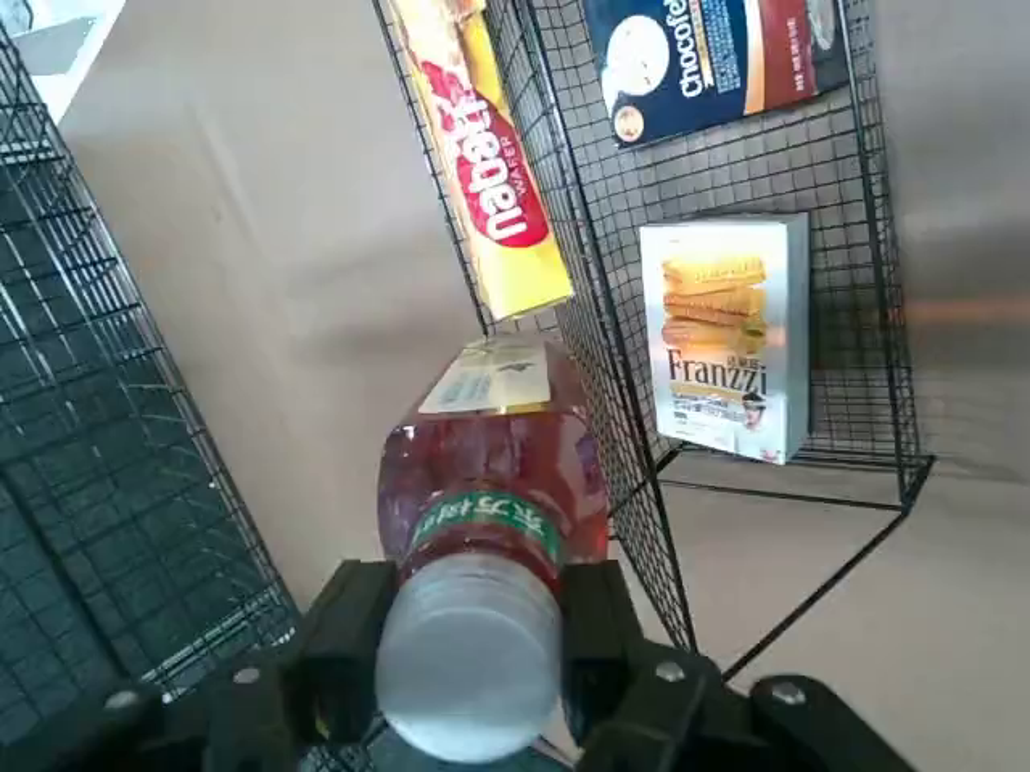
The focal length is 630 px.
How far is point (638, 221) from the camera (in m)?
0.457
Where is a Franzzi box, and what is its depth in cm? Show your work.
Position in the image: (723, 333)
Opposite edges: (723, 217), (734, 454)
Apparent span = sqrt((734 - 723)^2 + (454 - 217)^2) = 237 px
Physical span: about 16.0 cm
Depth = focal length * physical span / apparent span = 630 * 16.0 / 237 = 42.5 cm
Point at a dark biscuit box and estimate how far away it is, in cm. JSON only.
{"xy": [710, 55], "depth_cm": 32.4}
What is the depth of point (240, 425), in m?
1.269
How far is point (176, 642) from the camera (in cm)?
162.5
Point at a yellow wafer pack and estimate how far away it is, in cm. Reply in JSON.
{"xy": [478, 147], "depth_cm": 24.7}
